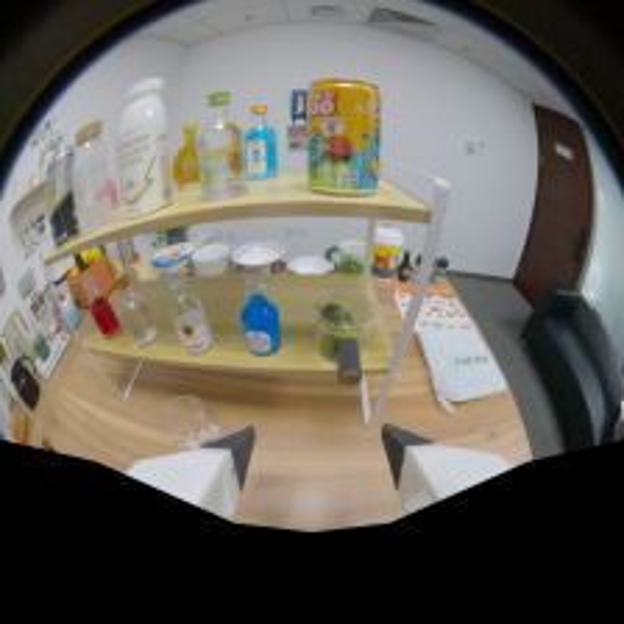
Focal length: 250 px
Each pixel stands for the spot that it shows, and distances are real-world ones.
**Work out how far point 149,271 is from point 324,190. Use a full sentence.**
The segment joining point 149,271 and point 324,190 has a length of 27.5in.

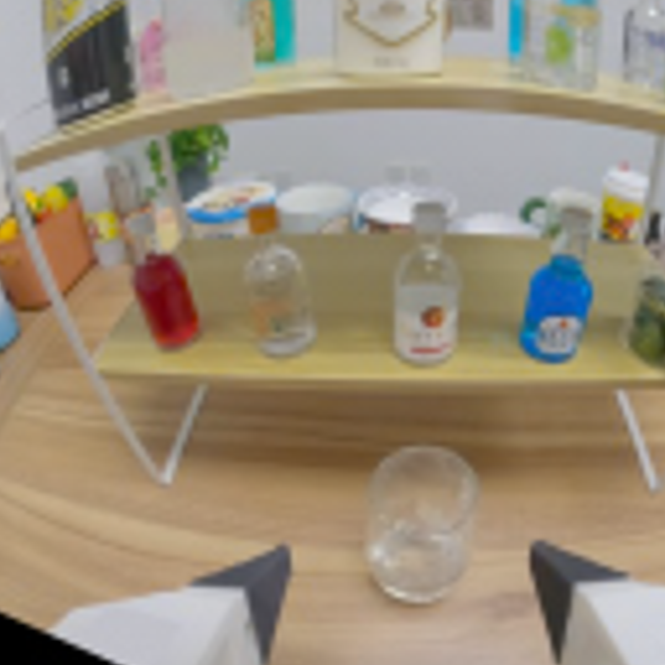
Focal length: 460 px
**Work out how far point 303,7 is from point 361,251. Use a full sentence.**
The segment joining point 303,7 and point 361,251 has a length of 69.5in.

